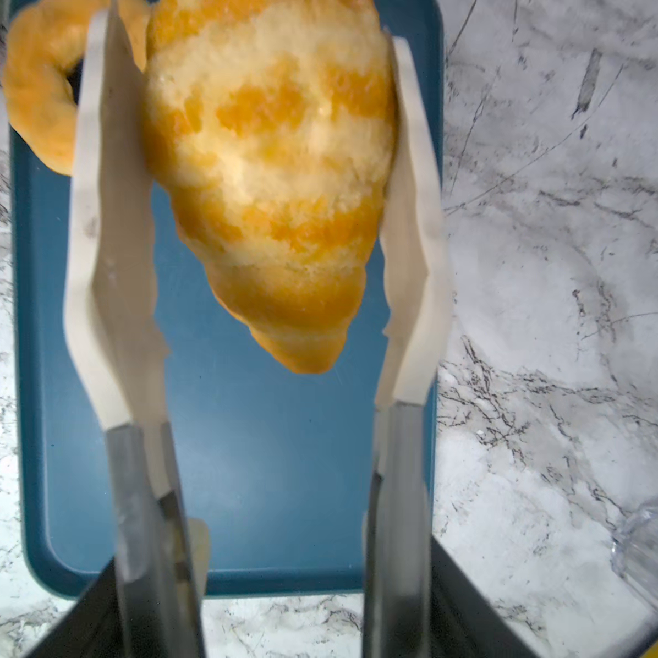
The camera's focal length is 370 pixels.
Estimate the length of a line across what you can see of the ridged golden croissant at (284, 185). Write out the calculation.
True size ≈ 5.4 cm
Edges: (163, 185), (385, 185)
Size in the image = 385 - 163 = 222 px
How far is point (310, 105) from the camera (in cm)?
7.8
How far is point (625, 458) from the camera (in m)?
0.266
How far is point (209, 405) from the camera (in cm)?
24.5
